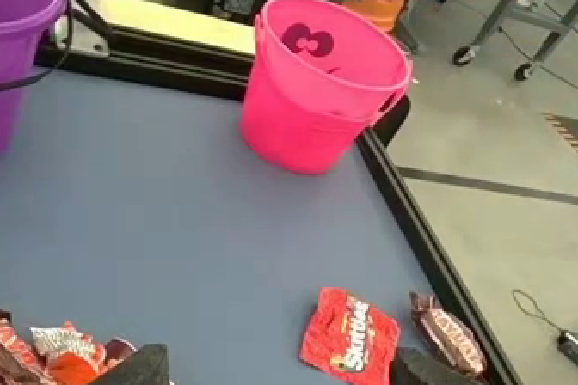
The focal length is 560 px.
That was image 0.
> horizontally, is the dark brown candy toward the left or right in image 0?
right
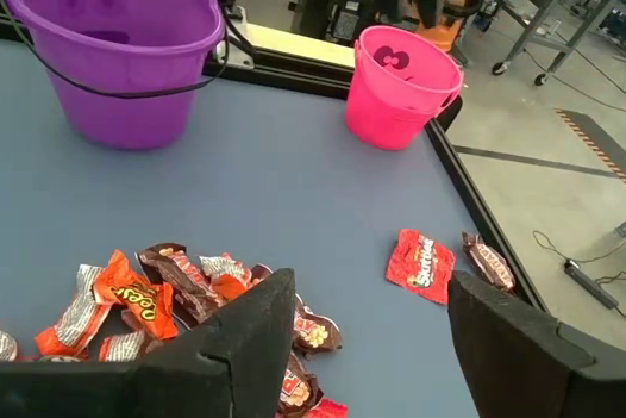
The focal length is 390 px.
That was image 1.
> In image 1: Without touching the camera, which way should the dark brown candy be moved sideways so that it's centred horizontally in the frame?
left
